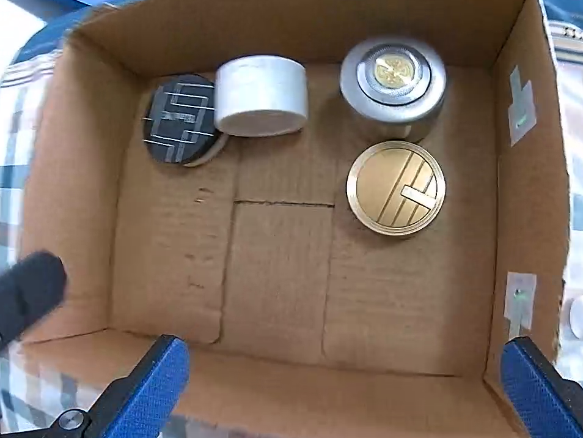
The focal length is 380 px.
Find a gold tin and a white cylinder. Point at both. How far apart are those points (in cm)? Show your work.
Gold tin: at (395, 183), depth ≈ 23.5 cm
White cylinder: at (260, 92), depth ≈ 22.3 cm
Offset across the image ≈ 10.3 cm
Depth offset = 23.5 − 22.3 = 1.2 cm
Straight-line distance = √(offset across the image² + depth offset²) = √(10.3² + 1.2²) = 10.4 cm
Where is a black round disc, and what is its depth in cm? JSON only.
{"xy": [178, 123], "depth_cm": 26.1}
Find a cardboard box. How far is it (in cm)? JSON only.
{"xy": [324, 330], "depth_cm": 26.3}
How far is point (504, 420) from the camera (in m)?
0.172
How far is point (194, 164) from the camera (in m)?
0.280
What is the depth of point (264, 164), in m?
0.280
